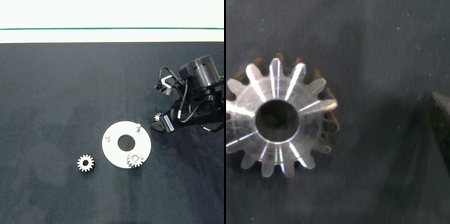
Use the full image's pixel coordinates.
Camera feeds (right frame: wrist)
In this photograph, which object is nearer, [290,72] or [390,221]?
[290,72]

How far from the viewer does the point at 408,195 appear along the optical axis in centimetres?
14.7

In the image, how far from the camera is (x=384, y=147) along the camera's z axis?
0.456ft

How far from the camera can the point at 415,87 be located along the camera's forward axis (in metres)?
0.135

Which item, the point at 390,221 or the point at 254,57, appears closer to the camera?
the point at 254,57

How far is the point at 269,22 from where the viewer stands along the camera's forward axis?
11.9cm

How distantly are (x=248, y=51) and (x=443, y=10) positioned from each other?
0.253ft

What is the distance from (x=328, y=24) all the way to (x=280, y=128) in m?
0.045

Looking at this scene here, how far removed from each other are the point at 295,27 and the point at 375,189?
0.078 meters

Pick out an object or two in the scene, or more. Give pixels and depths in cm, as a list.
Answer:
- loose gear (279,126): 12.1 cm

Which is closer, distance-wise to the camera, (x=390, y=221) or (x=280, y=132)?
(x=280, y=132)

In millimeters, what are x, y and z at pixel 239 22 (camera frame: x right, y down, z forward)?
(-38, -35, 118)

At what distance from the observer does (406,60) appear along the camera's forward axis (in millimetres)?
131

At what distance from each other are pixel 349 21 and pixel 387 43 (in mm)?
18

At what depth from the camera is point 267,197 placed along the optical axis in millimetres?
138

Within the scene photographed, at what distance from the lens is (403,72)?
132 millimetres

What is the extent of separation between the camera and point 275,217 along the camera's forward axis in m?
0.141

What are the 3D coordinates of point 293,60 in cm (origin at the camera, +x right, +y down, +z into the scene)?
(-1.8, -2.1, 12.4)
